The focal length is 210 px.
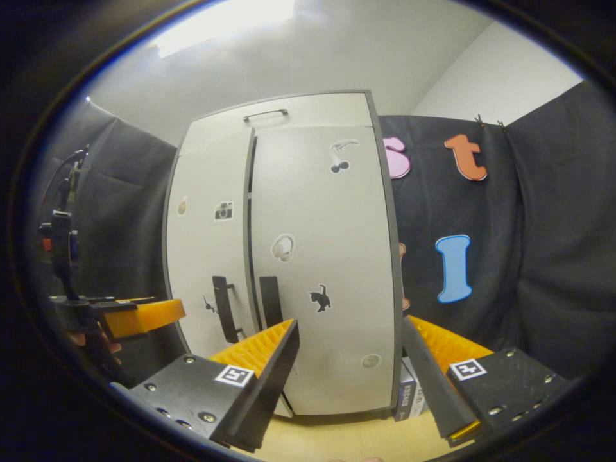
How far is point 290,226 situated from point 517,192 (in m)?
0.962

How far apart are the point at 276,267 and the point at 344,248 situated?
4.96 inches

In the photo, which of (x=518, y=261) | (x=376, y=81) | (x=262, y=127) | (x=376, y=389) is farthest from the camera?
(x=376, y=81)

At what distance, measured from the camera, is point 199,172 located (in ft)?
1.298

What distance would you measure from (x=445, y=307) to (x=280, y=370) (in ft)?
2.642

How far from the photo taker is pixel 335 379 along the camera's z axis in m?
0.323

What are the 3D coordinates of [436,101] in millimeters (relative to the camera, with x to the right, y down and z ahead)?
(1085, -1383, 1248)

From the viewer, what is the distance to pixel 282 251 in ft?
1.179

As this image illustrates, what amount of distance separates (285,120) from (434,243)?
68.2cm

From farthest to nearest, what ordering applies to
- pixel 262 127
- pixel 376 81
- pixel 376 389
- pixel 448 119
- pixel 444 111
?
pixel 376 81, pixel 444 111, pixel 448 119, pixel 262 127, pixel 376 389

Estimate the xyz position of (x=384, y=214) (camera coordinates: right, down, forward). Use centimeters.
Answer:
(14.0, -3.5, 36.0)

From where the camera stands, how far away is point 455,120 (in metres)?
0.679

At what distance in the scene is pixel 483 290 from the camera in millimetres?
567

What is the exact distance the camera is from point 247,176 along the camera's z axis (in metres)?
0.381

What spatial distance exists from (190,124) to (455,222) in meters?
1.005

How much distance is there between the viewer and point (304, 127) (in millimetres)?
409

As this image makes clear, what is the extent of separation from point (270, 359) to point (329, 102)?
0.558 meters

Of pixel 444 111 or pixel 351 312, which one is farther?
pixel 444 111

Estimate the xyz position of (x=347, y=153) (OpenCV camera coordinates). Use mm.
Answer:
(74, -180, 382)

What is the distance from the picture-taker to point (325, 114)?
416 mm

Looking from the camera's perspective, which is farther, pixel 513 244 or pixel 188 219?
pixel 513 244

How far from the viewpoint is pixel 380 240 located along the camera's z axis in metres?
0.355

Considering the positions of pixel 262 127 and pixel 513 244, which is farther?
pixel 513 244
